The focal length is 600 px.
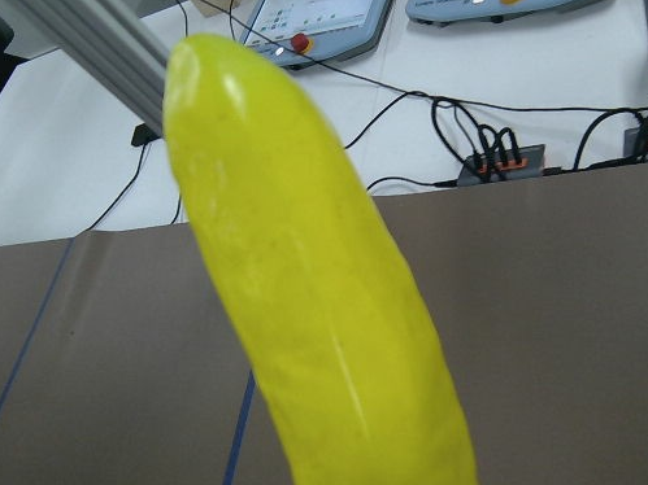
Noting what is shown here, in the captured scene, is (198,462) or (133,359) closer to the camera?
(198,462)

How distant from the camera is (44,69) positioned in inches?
61.96

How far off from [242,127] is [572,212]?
0.456 metres

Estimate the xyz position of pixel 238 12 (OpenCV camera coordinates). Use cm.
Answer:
(-16.7, -45.1, 119.1)

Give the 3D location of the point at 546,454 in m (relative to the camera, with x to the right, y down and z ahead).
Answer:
(0.161, 0.154, 0.426)

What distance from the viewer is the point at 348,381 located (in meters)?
0.113

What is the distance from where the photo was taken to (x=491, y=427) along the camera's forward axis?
1.492 ft

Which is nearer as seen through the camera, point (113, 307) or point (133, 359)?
point (133, 359)

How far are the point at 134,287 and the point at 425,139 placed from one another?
42.0 centimetres

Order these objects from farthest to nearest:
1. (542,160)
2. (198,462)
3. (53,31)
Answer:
(542,160) > (198,462) > (53,31)

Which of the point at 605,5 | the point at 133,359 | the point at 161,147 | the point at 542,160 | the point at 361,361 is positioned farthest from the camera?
the point at 161,147

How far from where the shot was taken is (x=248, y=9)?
1.169m

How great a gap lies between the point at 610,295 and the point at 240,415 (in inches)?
13.83

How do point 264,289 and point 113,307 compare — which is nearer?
point 264,289

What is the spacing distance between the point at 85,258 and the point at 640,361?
0.710 m

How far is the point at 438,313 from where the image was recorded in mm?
526

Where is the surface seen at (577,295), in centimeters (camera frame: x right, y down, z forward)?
(20.3, 4.2, 47.2)

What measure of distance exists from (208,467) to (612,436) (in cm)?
35.9

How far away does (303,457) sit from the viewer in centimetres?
12.2

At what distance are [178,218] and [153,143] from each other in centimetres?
22.1

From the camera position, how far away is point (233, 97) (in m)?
0.119

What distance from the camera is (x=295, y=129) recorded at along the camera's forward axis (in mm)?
120

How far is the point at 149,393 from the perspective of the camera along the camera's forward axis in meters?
0.657
